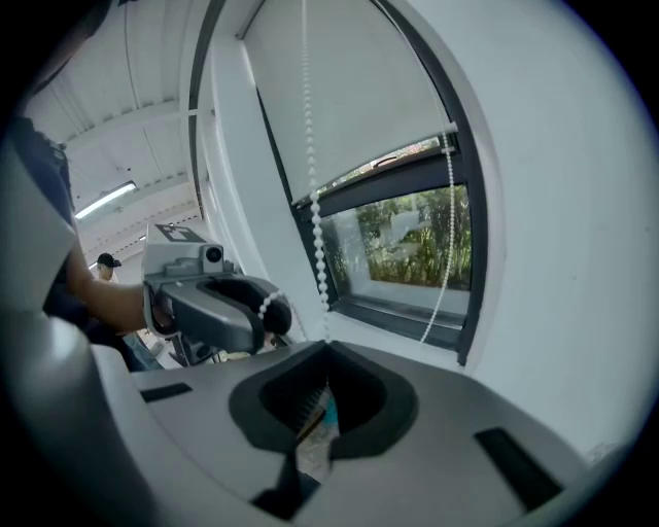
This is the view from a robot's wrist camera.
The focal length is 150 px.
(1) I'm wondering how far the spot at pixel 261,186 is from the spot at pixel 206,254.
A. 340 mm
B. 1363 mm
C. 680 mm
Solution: C
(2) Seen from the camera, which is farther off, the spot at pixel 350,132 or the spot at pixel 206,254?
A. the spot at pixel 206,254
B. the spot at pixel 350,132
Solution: B
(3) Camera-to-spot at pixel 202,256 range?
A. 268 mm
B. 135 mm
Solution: B
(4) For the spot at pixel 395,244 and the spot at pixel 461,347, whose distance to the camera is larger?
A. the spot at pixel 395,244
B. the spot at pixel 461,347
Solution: A
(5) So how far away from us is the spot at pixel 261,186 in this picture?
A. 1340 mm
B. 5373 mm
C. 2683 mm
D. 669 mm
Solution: D
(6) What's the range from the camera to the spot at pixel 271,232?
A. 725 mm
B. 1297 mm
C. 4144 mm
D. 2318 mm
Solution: A
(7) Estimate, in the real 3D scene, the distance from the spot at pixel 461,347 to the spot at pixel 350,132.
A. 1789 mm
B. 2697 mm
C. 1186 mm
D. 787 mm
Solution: D
